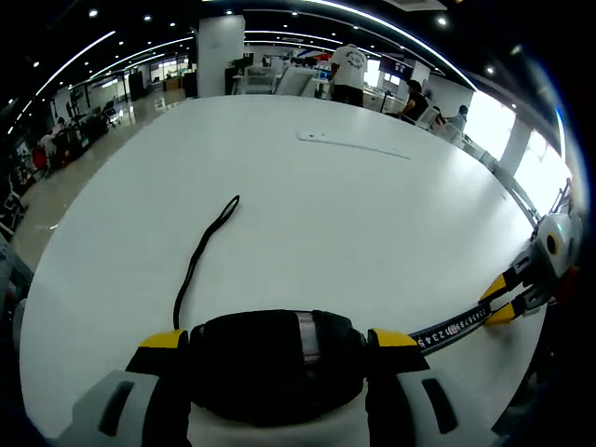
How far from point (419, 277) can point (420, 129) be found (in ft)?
3.506

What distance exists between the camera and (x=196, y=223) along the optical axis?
0.661 ft

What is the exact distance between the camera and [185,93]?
364.0 cm

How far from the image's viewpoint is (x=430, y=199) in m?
0.295

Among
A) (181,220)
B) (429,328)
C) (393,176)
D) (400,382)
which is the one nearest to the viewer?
(400,382)

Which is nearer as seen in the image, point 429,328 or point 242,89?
point 429,328

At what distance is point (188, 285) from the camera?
0.155 meters

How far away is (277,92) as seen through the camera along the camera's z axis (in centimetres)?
83.6

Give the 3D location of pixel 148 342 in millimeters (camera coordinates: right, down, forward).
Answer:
(-72, 55, 73)

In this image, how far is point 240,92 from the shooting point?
226.2 cm

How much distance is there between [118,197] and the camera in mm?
219

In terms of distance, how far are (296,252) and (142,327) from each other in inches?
6.30

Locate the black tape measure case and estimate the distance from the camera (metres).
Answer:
[275,354], 0.061 metres

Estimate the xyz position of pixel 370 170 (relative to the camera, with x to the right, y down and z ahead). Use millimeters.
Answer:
(148, -116, 321)

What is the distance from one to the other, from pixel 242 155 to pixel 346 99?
101.80 inches

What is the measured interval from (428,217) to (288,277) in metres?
0.250

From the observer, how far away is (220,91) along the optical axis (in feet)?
12.895

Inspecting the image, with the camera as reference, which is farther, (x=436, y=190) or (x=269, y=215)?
(x=436, y=190)
